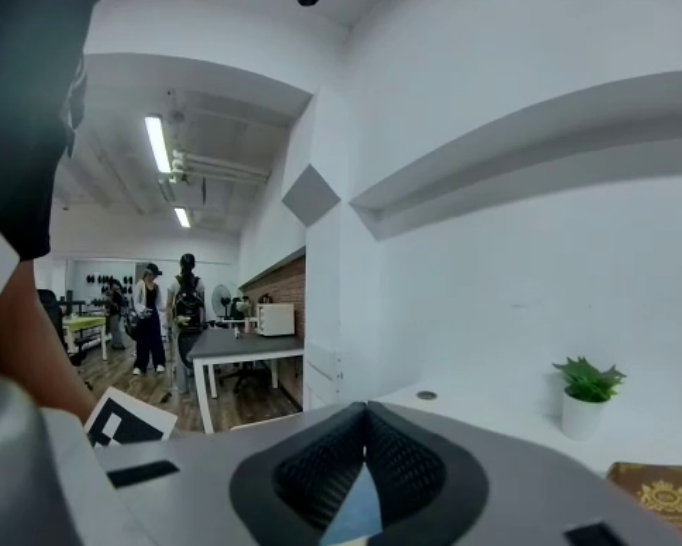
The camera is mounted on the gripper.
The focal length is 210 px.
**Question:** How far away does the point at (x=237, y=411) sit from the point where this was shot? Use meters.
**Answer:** The camera is 1.620 m from the point at (x=237, y=411).

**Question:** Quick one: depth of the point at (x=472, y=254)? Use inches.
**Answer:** Maybe 22.1 in.

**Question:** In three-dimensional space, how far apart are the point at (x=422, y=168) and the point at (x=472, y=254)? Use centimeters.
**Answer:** Around 31.4 cm, point to point.

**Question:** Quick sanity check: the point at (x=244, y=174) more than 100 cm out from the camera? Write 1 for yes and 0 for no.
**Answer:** 1

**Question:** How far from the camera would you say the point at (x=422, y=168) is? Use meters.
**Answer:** It's 0.623 m away.

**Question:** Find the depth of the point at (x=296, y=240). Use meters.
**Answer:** Roughly 1.543 m.

